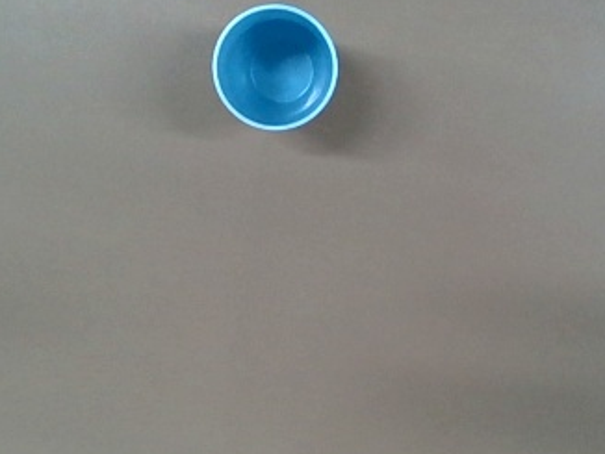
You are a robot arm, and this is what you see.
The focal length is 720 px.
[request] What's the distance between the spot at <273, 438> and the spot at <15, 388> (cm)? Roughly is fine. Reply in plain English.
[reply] The spot at <273, 438> and the spot at <15, 388> sit about 22 centimeters from each other.
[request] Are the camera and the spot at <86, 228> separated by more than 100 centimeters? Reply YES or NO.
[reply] NO.
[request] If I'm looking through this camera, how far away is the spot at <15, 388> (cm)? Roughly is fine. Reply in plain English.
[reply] The spot at <15, 388> is at a depth of 61 centimeters.
